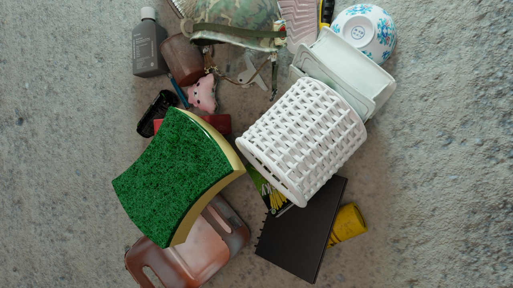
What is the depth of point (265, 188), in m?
0.840
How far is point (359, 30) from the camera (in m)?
0.723
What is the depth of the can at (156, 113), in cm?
96.6
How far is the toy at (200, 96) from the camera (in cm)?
91.7
